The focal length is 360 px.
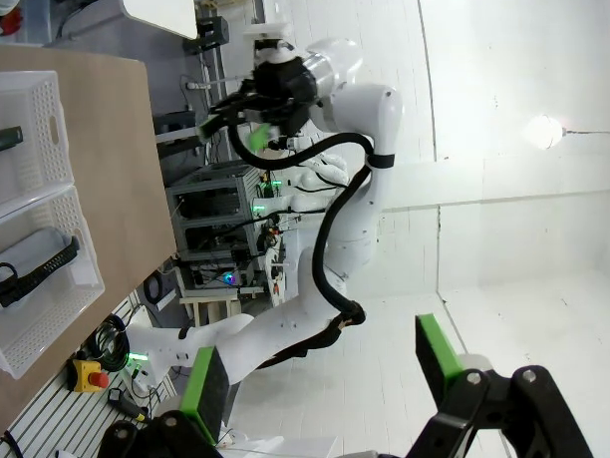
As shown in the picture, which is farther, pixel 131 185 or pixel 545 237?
pixel 545 237

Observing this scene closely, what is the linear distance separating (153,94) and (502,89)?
3301mm

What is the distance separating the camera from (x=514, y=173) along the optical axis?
3.423m

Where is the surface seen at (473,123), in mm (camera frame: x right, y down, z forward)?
(1741, -1094, 3348)

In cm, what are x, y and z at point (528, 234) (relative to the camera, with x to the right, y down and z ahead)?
(255.9, 5.7, 359.5)

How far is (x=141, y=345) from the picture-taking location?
2.967ft

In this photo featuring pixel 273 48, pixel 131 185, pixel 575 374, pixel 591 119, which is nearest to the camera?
pixel 273 48

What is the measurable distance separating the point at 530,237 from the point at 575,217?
26.13 inches

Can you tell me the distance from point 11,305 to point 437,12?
392.6 cm

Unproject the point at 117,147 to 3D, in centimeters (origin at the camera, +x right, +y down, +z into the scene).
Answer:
(-47.7, -21.0, 82.0)

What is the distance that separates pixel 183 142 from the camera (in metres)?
2.667

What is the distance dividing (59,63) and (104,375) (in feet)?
2.296

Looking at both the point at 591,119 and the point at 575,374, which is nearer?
the point at 575,374

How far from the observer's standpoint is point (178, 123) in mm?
2512

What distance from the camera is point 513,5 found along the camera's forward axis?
2834 millimetres

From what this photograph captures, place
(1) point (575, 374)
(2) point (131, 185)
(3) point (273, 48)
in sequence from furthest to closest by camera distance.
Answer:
(1) point (575, 374) > (2) point (131, 185) > (3) point (273, 48)

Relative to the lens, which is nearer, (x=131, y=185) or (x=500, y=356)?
(x=131, y=185)

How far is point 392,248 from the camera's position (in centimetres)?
394.0

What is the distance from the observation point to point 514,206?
11.589ft

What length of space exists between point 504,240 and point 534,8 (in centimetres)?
265.6

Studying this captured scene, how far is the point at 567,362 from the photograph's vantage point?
2.402 m

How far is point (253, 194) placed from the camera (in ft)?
8.378

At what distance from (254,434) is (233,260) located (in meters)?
1.459
